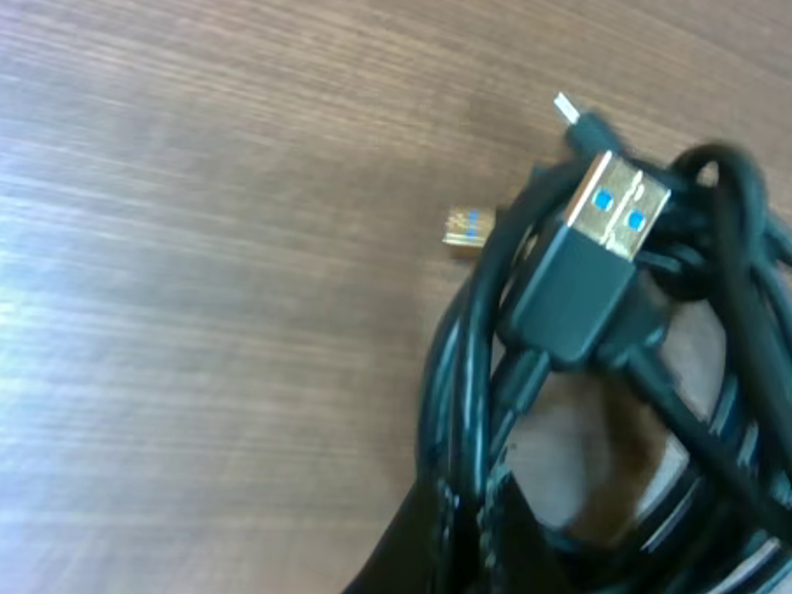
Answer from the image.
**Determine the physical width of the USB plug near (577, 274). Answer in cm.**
2.1 centimetres

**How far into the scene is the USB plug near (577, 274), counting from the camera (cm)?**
11.2 centimetres

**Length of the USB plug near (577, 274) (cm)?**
4.3 centimetres

